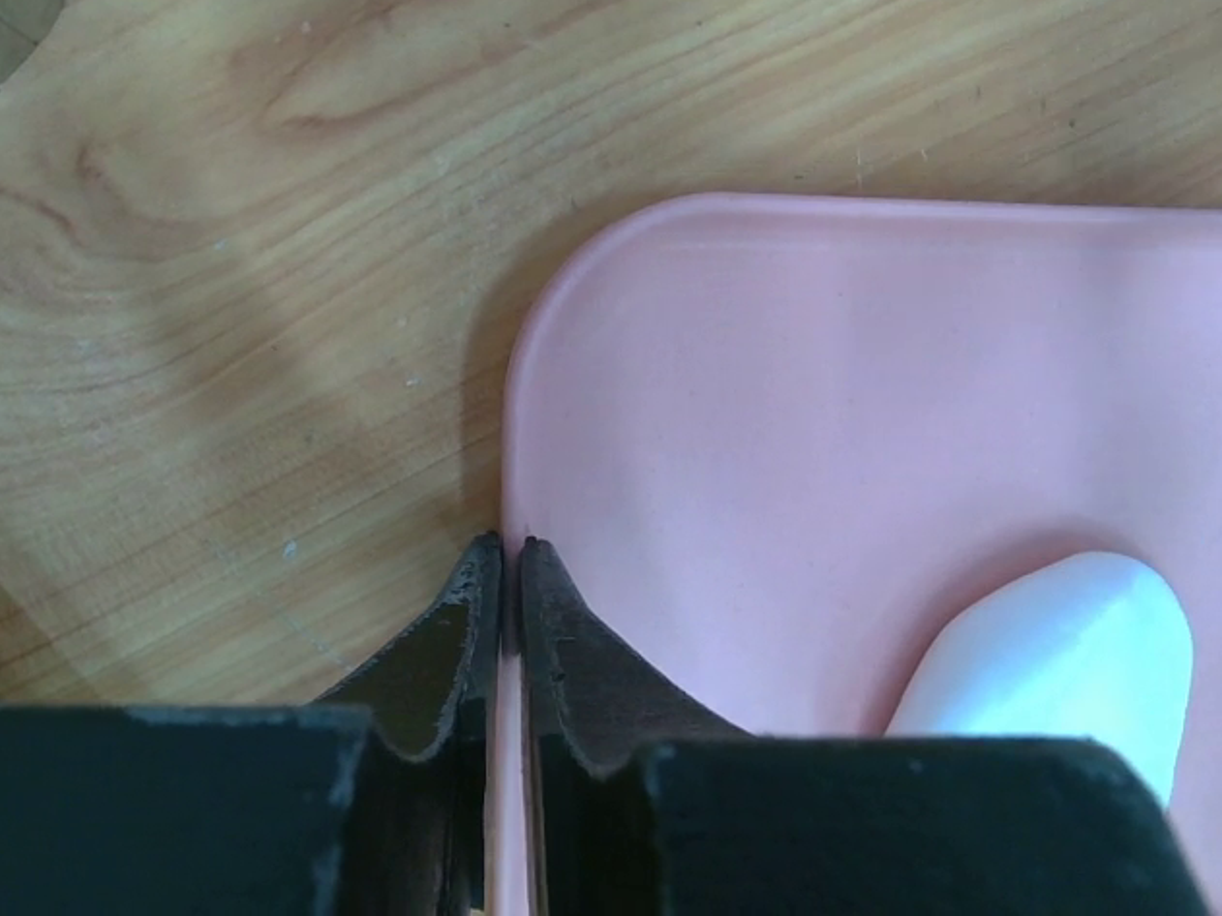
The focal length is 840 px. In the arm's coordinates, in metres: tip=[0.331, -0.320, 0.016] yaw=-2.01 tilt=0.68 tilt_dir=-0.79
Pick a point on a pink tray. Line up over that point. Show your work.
Pink tray: at (864, 401)
Going straight down, the gripper lands at: (506, 550)
Offset right in the image ≈ 0.073 m
Offset up in the image ≈ 0.026 m
Image right, in the arm's axes = (cos(yaw), sin(yaw)) = (cos(-2.01), sin(-2.01)) = (-0.425, -0.905)
Image up, in the arm's axes = (-sin(yaw), cos(yaw)) = (0.905, -0.425)
Move = offset right × image right + offset up × image up = 0.073 × (-0.425, -0.905) + 0.026 × (0.905, -0.425) = (-0.007, -0.077) m
New position = tip + move = (0.331, -0.320) + (-0.007, -0.077) = (0.324, -0.397) m
Length of the move = √((-0.007)² + (-0.077)²) = 0.077 m
Lined up before the move (within 0.02 m)? 0.077 ≥ 0.02, so no
